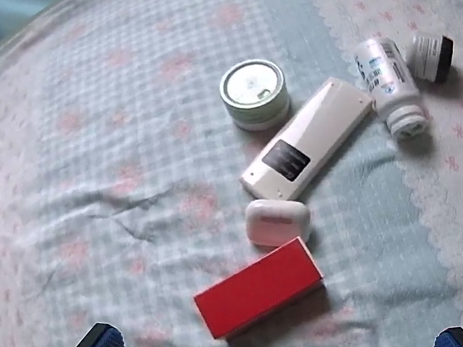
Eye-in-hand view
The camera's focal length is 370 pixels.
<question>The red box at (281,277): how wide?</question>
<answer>I'd put it at 4.3cm.</answer>
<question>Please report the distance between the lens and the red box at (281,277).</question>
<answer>Maybe 29.9cm.</answer>
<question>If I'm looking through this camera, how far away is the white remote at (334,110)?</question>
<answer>Somewhere near 36.2cm.</answer>
